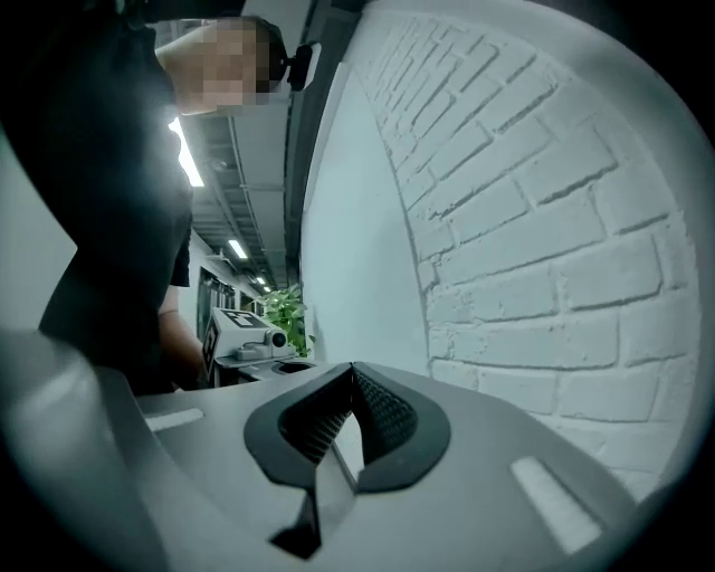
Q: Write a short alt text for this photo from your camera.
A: A fisheye view past a gripper's black-padded jaws, with a person in dark clothing on the left and a white brick wall on the right.
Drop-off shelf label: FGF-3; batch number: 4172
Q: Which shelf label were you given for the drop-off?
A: FGF-3
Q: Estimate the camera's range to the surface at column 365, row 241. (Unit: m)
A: Roughly 0.57 meters
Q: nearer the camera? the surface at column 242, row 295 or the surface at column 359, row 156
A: The surface at column 359, row 156
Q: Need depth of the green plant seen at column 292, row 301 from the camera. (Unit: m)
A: Roughly 1.46 meters
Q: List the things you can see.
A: A gripper with black ridged pads, a person in a dark shirt, a second device with a black-and-white marker, a green plant, ceiling lights and a white brick wall.
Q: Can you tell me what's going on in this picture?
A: A person in dark clothes stands beside a white brick wall with a hand near a marker-covered device, seen from behind the gripper's jaws.
